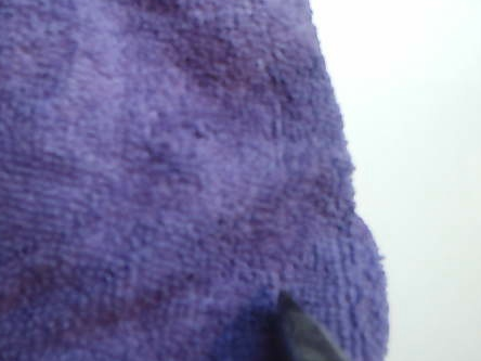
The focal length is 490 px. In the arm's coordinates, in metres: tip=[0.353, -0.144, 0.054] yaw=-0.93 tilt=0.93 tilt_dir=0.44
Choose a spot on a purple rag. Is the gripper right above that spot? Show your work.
Purple rag: pixel (81, 124)
Spot straight below the gripper: (121, 311)
Offset right in the picture ≈ -0.013 m
Offset up in the picture ≈ 0.036 m
Picture right, in the arm's axes = (cos(yaw), sin(yaw)) = (cos(-0.93), sin(-0.93)) = (0.598, -0.802)
Picture up, in the arm's axes = (-sin(yaw), cos(yaw)) = (0.802, 0.598)
Move = offset right * picture right + offset up * picture up = -0.013 * (0.598, -0.802) + 0.036 * (0.802, 0.598) = (0.021, 0.032) m
Goal = tip + move = (0.353, -0.144) + (0.021, 0.032) = (0.374, -0.112) m
Distance to move = sqrt(0.021^2 + 0.032^2) = 0.038 m
Lined up (within 0.02 m)? 0.038 >= 0.02, so no
